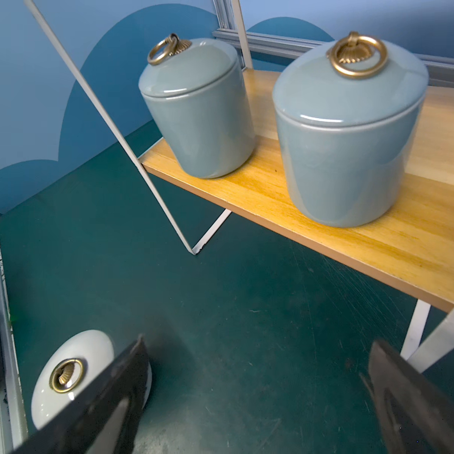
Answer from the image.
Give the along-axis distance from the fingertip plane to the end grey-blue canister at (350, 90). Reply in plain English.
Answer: Along the gripper's pointing direction, the end grey-blue canister at (350, 90) lies ahead of the fingertips by 6.3 centimetres.
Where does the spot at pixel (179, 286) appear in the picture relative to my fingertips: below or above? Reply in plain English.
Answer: The spot at pixel (179, 286) appears above the fingertips in the picture.
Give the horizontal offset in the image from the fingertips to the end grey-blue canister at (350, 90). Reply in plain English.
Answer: The sideways correction needed to align the end effector with the end grey-blue canister at (350, 90) is 4.3 centimetres right.
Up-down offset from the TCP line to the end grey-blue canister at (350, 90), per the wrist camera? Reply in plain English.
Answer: The up/down offset of the end grey-blue canister at (350, 90) from the tool axis, in the gripper frame, is 8.3 centimetres up.
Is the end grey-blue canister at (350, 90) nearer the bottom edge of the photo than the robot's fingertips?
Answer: No.
